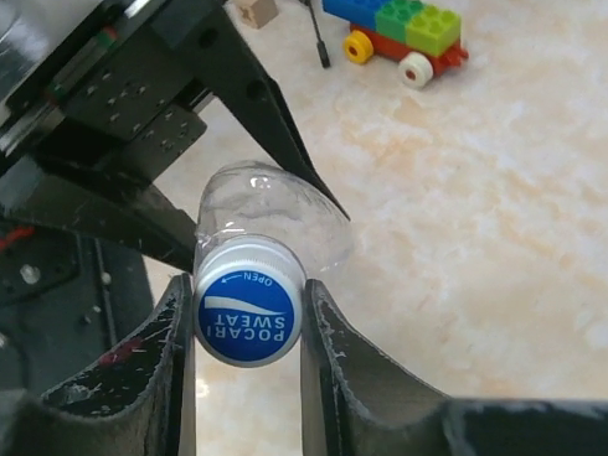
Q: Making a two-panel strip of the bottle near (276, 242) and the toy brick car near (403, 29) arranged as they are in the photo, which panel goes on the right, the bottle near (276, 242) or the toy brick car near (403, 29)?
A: The toy brick car
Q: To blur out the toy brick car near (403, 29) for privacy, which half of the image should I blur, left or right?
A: Right
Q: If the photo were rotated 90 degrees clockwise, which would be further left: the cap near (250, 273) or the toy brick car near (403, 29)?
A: The cap
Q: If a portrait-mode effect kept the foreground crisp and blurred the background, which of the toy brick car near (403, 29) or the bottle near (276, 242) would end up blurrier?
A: The toy brick car
